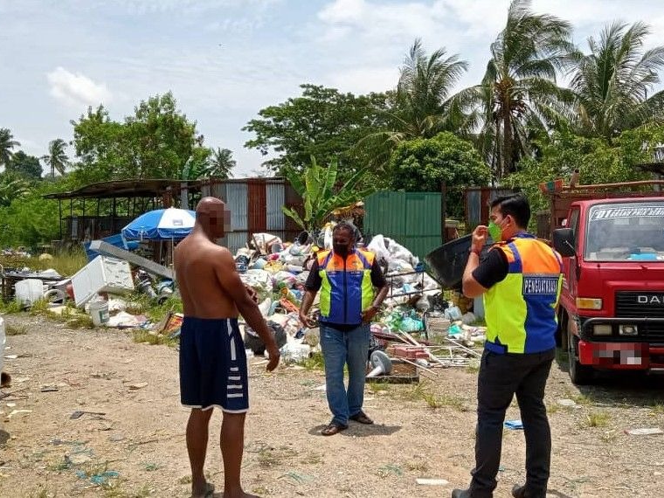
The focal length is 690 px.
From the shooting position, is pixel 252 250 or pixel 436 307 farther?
pixel 252 250

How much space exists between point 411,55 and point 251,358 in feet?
71.6

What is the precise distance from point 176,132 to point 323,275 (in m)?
26.1

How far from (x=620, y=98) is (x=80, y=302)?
62.3ft

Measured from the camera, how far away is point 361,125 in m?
35.3

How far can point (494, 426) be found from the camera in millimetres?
3630

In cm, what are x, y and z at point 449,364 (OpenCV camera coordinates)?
(141, 139, 824)

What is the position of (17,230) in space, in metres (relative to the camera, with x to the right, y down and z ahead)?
(-12.98, -0.77, 28.57)

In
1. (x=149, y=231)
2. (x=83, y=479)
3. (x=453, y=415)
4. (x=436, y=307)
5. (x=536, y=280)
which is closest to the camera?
(x=536, y=280)

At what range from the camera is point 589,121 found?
23911 mm

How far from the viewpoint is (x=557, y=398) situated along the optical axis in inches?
258

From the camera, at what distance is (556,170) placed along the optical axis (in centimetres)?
1681

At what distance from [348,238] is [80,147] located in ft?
90.6

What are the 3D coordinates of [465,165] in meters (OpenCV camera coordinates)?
(4.30, -2.69, 22.10)

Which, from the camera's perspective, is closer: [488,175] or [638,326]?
[638,326]

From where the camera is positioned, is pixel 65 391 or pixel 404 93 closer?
pixel 65 391

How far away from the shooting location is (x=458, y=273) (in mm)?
10577

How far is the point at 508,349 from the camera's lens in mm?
3588

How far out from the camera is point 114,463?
467cm

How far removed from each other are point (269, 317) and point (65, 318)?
387 centimetres

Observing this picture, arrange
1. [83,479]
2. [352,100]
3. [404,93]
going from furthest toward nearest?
1. [352,100]
2. [404,93]
3. [83,479]

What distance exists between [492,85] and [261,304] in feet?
56.7

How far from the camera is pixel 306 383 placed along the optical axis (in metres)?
7.24
